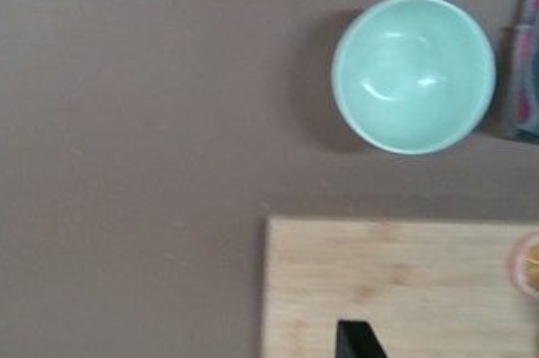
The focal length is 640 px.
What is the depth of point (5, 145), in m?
0.547
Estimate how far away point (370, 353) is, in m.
0.129
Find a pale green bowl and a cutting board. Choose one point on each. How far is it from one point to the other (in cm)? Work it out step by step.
Pale green bowl: at (413, 70), depth ≈ 52.3 cm
Cutting board: at (458, 332), depth ≈ 54.5 cm
Offset in the image plane ≈ 22.8 cm
Depth offset = 54.5 − 52.3 = 2.2 cm
Distance = √(offset in the image plane² + depth offset²) = √(22.8² + 2.2²) = 22.9 cm
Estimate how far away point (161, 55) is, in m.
0.539
